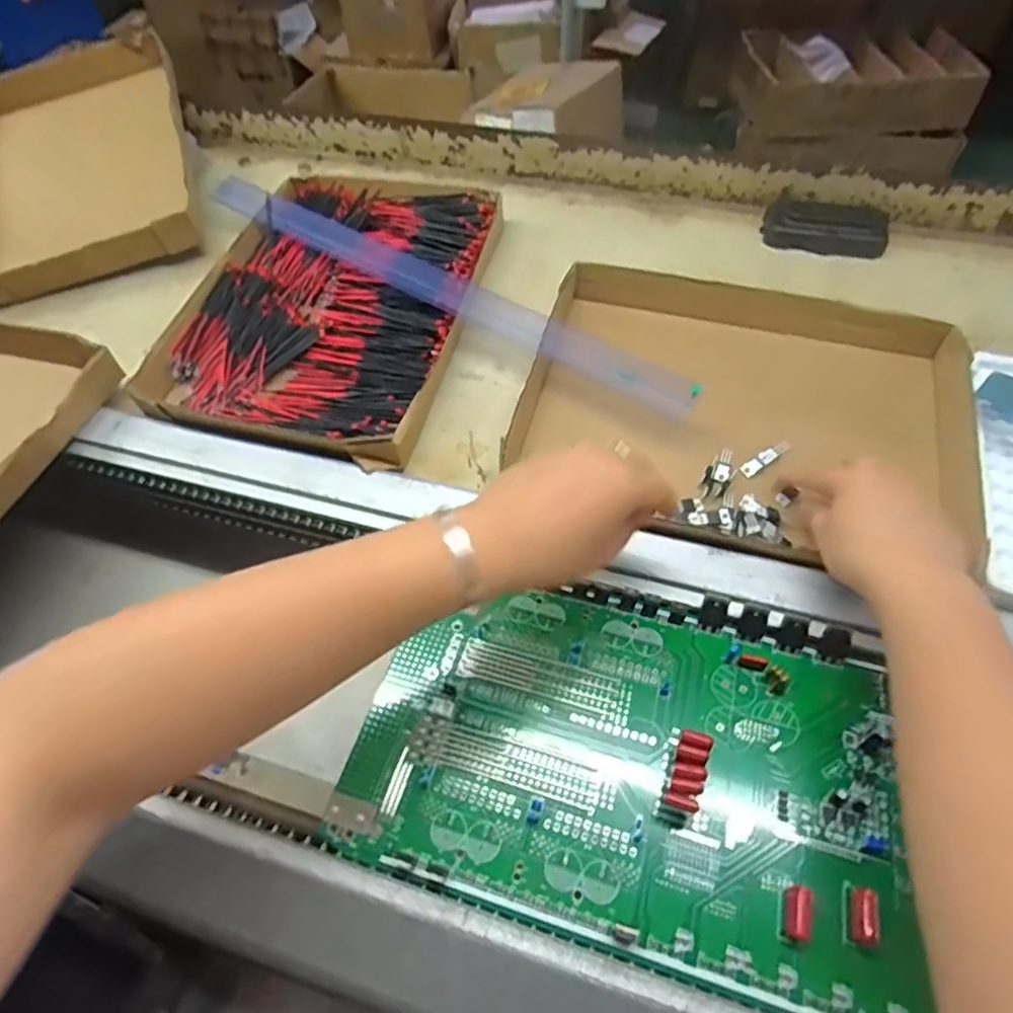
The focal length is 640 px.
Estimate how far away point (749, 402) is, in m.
0.447
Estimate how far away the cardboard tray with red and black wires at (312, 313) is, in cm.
56.3
